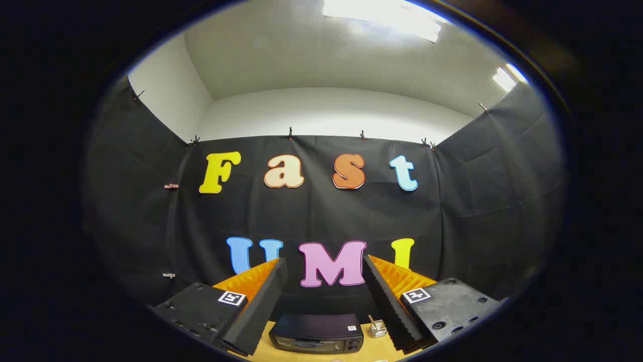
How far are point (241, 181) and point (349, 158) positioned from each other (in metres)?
0.622

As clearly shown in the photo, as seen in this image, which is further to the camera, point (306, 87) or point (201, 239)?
point (306, 87)

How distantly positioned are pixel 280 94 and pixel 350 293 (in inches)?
82.78

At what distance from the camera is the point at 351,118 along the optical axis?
4.536 ft

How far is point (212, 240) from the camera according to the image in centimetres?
66.6

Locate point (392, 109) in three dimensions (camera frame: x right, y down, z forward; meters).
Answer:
(0.714, -0.918, 1.475)

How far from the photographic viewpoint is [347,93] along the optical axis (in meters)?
1.543

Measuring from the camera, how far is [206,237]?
0.666 meters

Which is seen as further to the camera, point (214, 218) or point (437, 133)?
point (437, 133)

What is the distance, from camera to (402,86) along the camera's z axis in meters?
1.449

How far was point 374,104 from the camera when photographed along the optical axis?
1489 mm

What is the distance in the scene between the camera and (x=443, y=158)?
0.902 meters

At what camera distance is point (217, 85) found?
1271 millimetres

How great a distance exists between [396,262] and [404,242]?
134 mm

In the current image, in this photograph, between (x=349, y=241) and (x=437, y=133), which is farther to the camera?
(x=437, y=133)

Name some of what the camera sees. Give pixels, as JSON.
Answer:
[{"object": "wooden table", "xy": [261, 347]}, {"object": "black toaster oven", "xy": [316, 333]}]

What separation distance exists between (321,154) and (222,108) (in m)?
1.580

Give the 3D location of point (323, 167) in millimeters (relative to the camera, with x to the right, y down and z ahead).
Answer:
(-16, -100, 872)
